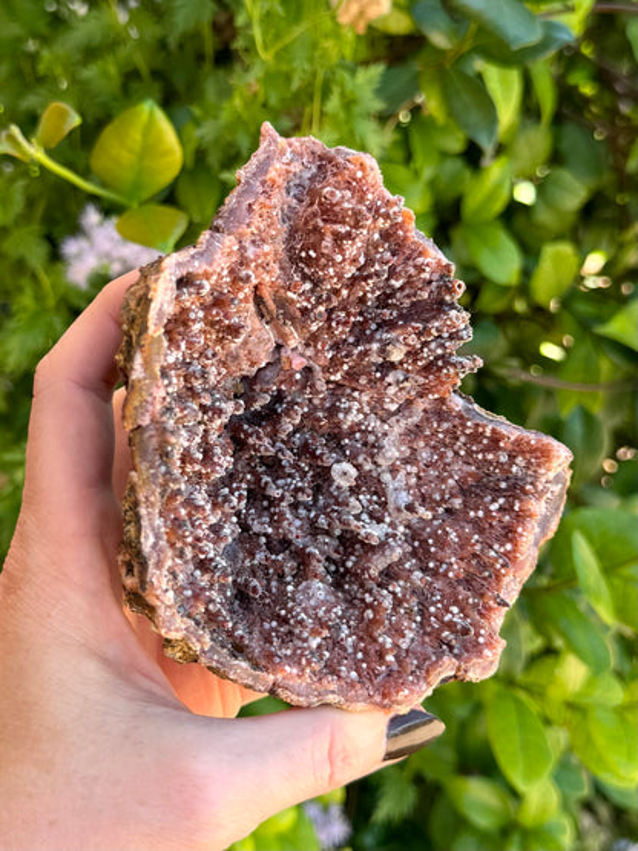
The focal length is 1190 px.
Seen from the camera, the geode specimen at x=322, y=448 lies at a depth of 11.5 in.
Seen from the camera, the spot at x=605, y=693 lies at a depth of 15.7 in.
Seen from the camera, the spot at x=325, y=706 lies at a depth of 11.0 in.
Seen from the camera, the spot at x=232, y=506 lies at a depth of 10.9 in.
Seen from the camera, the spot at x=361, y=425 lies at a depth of 11.6 in.
